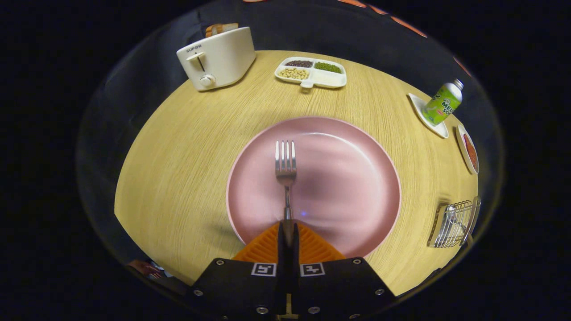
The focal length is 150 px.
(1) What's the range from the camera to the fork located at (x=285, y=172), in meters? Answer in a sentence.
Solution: From where the picture was taken, the fork located at (x=285, y=172) is about 0.177 meters away.
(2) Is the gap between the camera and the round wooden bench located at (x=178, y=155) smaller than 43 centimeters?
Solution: Yes
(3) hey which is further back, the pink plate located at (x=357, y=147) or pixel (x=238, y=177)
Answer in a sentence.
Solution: Of the pink plate located at (x=357, y=147) and pixel (x=238, y=177), the one with the larger depth is the pink plate located at (x=357, y=147).
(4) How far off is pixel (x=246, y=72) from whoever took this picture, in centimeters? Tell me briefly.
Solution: Looking through the camera, pixel (x=246, y=72) is about 30.0 centimeters away.
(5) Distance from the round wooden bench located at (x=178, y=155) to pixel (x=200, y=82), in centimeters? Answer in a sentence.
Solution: A string stretched from pixel (x=200, y=82) to the round wooden bench located at (x=178, y=155) would measure 18.7 centimeters.
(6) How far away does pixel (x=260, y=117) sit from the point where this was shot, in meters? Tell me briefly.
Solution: The depth of pixel (x=260, y=117) is 0.229 meters.
